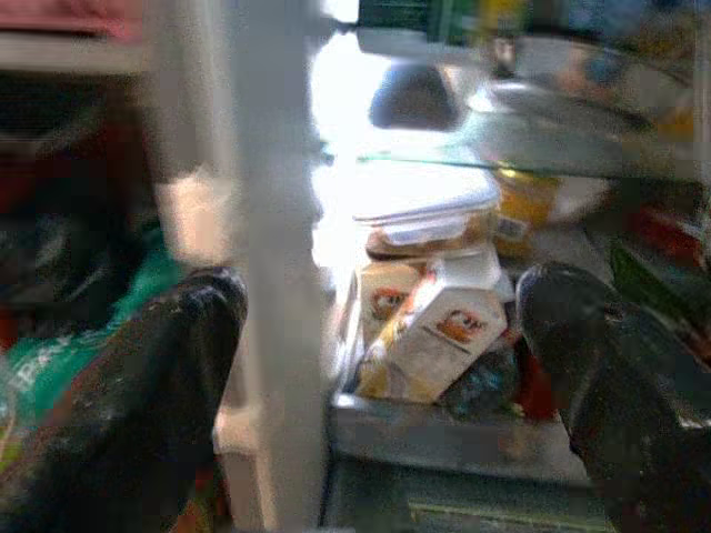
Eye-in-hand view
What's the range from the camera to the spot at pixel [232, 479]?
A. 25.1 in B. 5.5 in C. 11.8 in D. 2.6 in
C
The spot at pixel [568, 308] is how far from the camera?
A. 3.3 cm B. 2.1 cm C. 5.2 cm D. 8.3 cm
D
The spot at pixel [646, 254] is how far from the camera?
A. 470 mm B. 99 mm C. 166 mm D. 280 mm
A
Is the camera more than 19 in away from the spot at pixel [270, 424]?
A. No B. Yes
A
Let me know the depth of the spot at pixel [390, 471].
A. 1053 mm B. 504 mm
B
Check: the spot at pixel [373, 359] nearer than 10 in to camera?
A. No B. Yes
A
